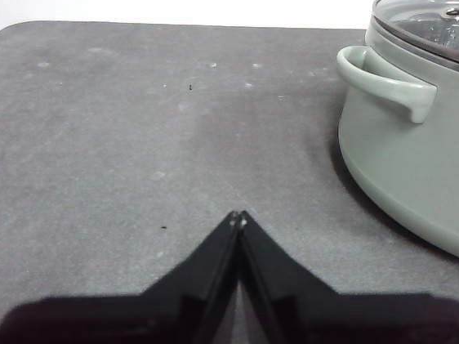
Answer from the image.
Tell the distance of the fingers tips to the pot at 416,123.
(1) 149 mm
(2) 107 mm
(1)
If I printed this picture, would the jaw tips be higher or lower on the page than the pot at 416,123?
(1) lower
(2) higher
(1)
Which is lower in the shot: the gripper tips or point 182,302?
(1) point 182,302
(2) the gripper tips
(1)
